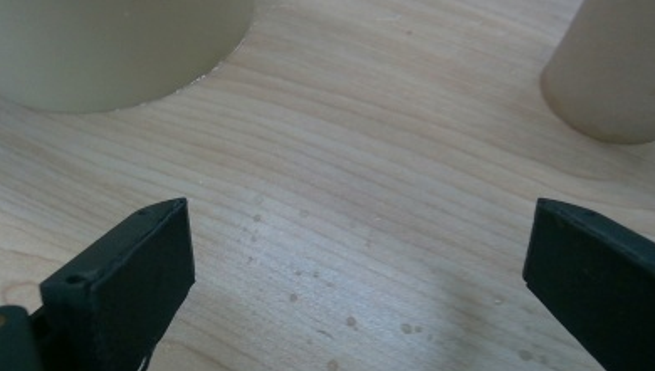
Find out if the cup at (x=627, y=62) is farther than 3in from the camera Yep.
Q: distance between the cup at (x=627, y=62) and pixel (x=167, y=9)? Approximately 6in.
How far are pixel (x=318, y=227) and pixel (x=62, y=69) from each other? Approximately 4in.
